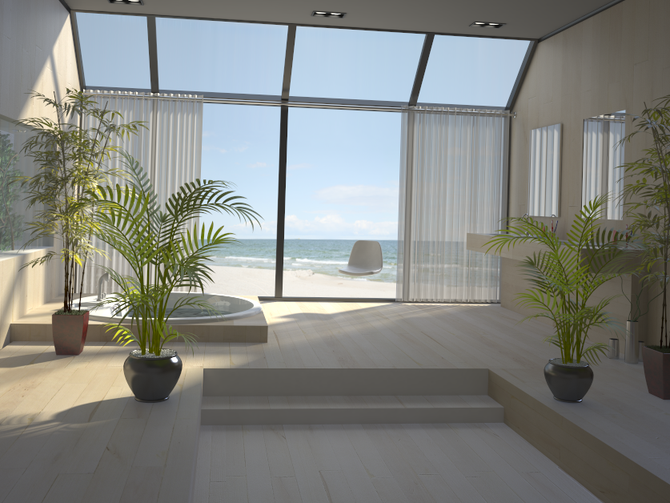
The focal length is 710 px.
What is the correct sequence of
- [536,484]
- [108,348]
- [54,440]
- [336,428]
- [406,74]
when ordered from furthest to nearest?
[406,74] → [108,348] → [336,428] → [536,484] → [54,440]

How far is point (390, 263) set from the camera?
1785cm

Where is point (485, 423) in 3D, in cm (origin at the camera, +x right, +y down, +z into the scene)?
(91, 104, 443)

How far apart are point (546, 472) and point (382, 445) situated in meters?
0.85

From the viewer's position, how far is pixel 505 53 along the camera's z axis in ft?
56.5

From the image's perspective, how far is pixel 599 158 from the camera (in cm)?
594

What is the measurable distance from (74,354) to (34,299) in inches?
47.7

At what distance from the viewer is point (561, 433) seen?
372cm

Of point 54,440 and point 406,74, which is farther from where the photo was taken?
point 406,74

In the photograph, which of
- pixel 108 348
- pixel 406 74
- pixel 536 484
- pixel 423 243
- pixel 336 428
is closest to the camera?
pixel 536 484

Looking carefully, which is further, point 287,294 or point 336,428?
point 287,294

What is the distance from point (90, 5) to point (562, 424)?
16.9 feet

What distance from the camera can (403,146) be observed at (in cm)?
746

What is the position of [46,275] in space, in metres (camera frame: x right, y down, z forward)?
(-2.44, 0.21, 5.97)

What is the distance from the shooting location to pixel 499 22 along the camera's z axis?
21.0 feet

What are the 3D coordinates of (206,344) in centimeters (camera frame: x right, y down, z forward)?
(-93, 66, 516)

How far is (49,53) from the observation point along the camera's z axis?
567 cm

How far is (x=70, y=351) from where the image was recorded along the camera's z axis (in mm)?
4636

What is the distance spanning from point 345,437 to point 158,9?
423cm

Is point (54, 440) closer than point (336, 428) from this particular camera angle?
Yes

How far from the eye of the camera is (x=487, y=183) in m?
7.63

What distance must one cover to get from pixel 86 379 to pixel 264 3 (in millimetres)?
3541

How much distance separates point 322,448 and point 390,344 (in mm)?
1613
